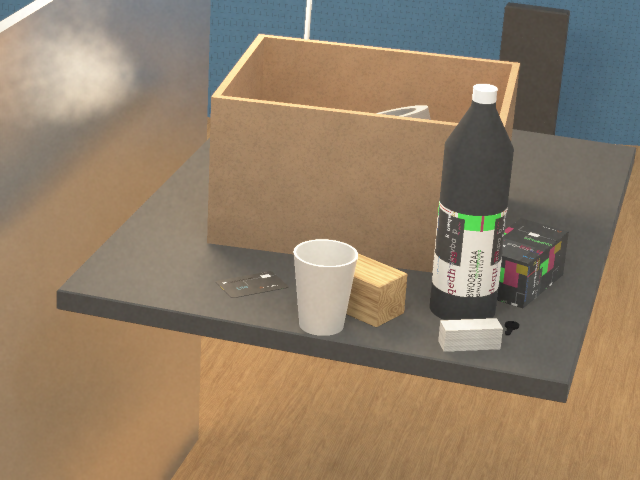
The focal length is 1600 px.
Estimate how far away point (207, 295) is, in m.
2.131
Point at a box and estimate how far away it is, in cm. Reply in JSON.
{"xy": [530, 261], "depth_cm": 212.4}
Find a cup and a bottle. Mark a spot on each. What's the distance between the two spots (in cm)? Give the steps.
Cup: at (323, 284), depth: about 200.5 cm
Bottle: at (472, 212), depth: about 203.0 cm
Offset across the image: about 20.9 cm
Depth offset = 203.0 - 200.5 = 2.5 cm
Distance = sqrt(offset across the image^2 + depth offset^2) = sqrt(20.9^2 + 2.5^2) = 21.0 cm
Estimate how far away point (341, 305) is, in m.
2.033
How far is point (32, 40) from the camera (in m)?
2.143
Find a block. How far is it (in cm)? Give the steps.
Position in the image: (470, 334)
Edges: (439, 336), (501, 333)
Size in the image = sqrt((501 - 439)^2 + (336 - 333)^2) = 62 px
Real size: about 7.9 cm
Distance from the camera = focal length * real size / size in the image = 1600 * 7.9 / 62 = 203.9 cm
